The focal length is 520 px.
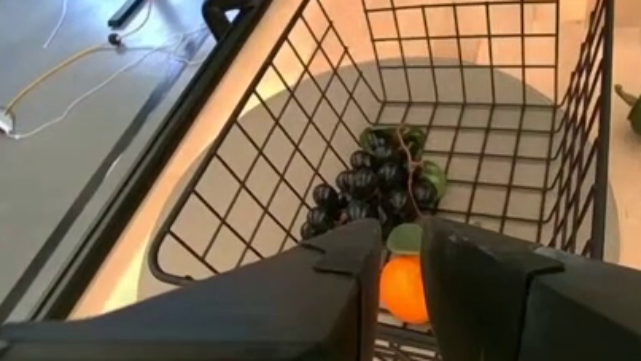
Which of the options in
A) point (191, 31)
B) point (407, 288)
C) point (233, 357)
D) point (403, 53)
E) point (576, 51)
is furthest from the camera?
point (191, 31)

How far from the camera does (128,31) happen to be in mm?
2615

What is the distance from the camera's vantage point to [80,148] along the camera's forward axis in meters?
2.055

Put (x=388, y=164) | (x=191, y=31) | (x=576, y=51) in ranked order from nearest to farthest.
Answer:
1. (x=388, y=164)
2. (x=576, y=51)
3. (x=191, y=31)

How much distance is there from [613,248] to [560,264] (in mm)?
324

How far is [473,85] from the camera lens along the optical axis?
1.624ft

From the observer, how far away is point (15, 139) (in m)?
2.259

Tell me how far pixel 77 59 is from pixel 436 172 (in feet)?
8.506

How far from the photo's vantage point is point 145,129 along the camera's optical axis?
1995 mm

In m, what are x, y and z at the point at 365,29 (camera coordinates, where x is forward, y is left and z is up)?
(0.622, -0.055, 0.185)

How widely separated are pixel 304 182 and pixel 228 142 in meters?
0.124

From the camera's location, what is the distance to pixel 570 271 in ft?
0.214

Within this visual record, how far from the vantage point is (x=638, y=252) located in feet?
1.095

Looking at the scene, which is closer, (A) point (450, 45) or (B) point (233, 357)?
(B) point (233, 357)

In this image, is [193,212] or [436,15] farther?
[436,15]

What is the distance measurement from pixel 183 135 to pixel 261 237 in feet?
0.676

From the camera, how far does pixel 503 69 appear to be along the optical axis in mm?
496

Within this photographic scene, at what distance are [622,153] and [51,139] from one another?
7.319ft

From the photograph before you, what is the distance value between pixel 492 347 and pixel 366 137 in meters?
0.363

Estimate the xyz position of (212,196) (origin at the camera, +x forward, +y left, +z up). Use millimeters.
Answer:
(510, 104, -15)

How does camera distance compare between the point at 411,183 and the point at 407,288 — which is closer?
the point at 407,288

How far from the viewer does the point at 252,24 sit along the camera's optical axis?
71.1cm

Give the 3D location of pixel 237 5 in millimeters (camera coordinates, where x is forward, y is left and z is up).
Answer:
(738, 118, 252)
